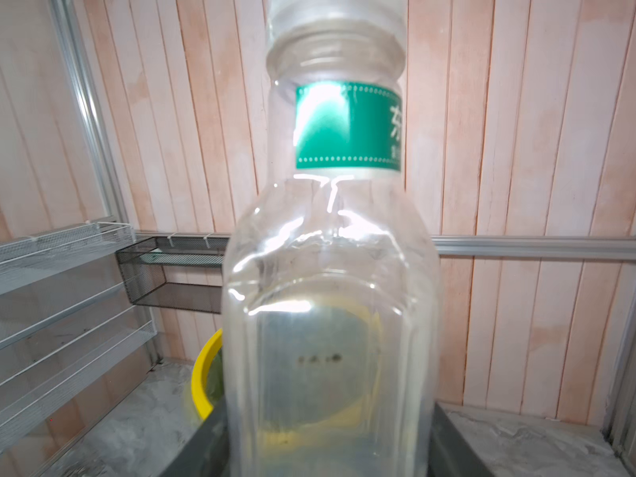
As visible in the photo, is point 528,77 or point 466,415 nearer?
point 528,77

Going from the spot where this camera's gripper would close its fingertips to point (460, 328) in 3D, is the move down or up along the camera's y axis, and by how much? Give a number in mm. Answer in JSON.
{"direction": "down", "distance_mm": 142}

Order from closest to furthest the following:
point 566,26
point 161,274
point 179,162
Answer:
point 566,26 → point 179,162 → point 161,274

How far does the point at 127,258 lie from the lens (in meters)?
0.630

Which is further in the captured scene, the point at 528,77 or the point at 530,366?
the point at 530,366

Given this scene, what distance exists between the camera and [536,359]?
0.568 m

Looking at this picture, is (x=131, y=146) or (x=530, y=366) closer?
(x=530, y=366)

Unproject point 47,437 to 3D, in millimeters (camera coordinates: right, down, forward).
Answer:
(-634, 438, 648)

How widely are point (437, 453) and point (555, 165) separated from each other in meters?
0.589

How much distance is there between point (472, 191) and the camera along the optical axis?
51.9 centimetres

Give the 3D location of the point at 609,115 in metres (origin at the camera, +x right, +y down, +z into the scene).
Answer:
(0.477, -0.188, 0.421)

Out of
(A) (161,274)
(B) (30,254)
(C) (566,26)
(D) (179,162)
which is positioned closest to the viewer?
(C) (566,26)

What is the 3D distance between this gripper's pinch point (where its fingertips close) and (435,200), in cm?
52.6

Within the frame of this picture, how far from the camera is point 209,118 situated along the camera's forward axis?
24.96 inches

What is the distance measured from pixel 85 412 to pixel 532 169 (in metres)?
1.167

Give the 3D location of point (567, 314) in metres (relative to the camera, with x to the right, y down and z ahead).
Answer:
(0.503, 0.143, 0.527)

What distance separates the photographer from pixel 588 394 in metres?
0.553

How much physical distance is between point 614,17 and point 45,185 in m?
1.116

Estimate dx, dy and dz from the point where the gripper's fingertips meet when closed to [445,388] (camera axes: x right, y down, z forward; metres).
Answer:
(0.309, 0.291, 0.551)

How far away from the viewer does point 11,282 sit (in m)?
0.487

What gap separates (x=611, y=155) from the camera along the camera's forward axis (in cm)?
43.4

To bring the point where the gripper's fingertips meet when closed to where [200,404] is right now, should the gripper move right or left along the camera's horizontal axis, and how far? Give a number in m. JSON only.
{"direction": "left", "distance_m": 0.136}

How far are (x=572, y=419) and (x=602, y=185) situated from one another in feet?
1.558

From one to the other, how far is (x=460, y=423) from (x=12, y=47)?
1.202 m

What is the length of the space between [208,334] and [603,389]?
96.2 cm

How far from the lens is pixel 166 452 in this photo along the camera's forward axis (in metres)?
0.588

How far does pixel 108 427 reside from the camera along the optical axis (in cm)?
65.4
